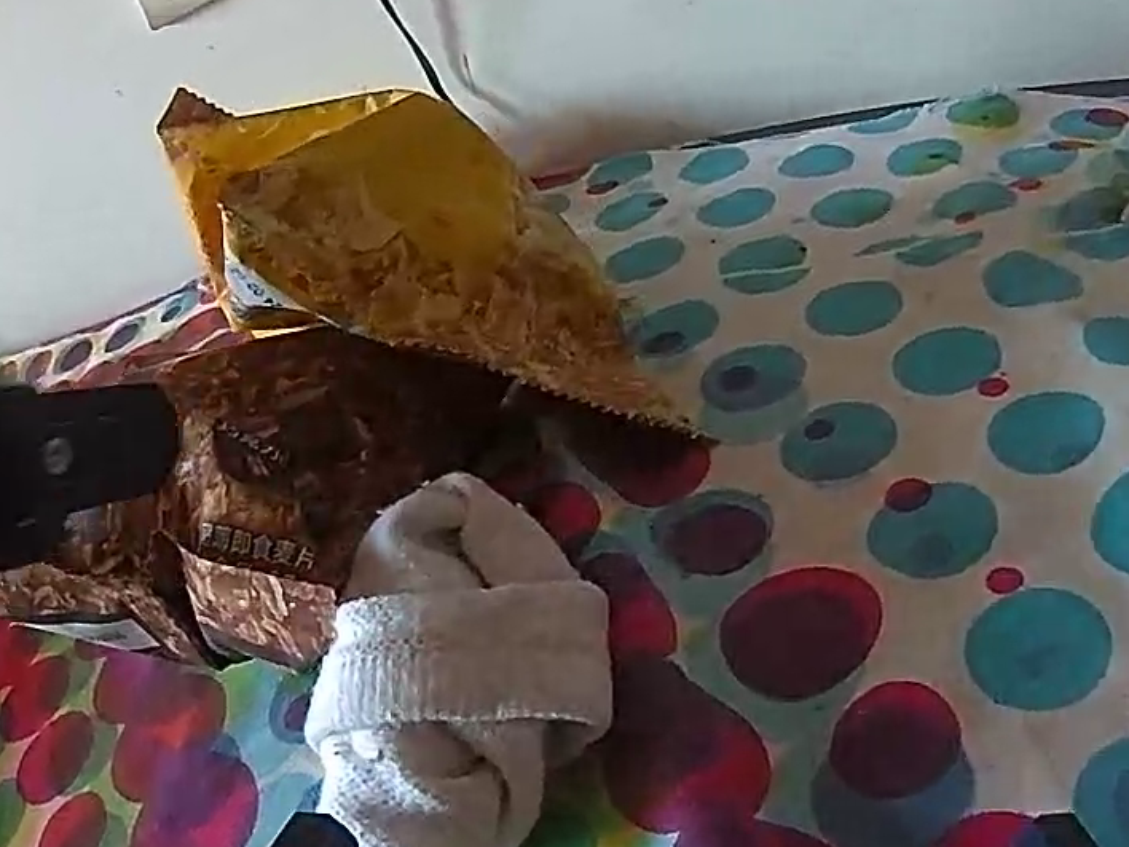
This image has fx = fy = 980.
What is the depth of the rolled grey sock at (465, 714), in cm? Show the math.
Physical span ~ 4.2 cm
Edge pixels: (336, 618), (548, 776)
Span in pixels = sqrt((548 - 336)**2 + (776 - 618)**2) = 264 px
Distance = focal length * physical span / span in pixels = 980 * 4.2 / 264 = 15.6 cm
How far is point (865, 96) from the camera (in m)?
0.32
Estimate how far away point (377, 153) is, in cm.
17.4
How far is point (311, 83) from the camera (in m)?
0.33
